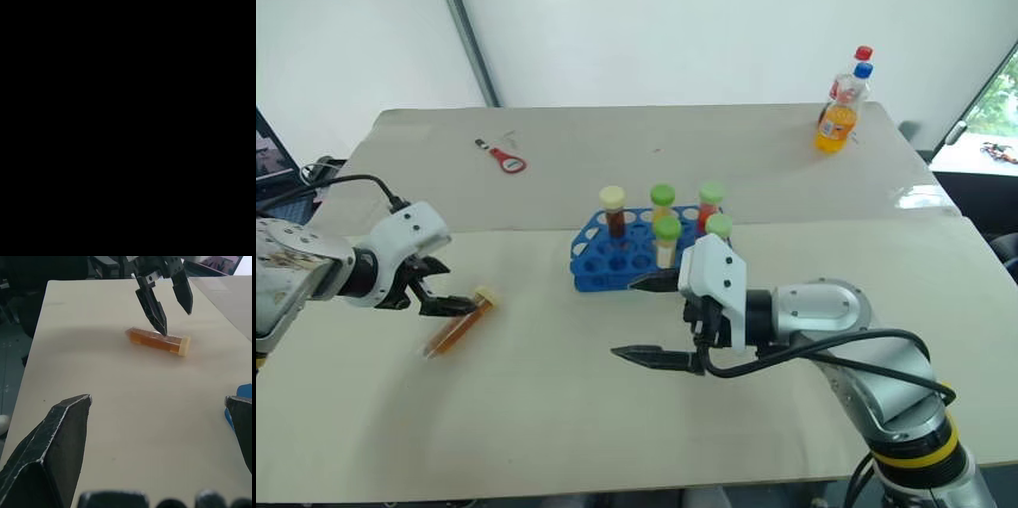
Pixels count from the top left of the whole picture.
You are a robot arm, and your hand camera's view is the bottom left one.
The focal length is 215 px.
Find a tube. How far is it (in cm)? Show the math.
Pixel: (156, 339)
Edges: (128, 336), (188, 347)
Size in pixels = sqrt((188 - 128)**2 + (347 - 336)**2) = 61 px
True size ~ 10.3 cm
Distance from the camera = focal length * true size / size in pixels = 215 * 10.3 / 61 = 36.3 cm
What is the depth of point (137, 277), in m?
0.289
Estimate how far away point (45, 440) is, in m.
0.060
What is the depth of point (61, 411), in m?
0.071
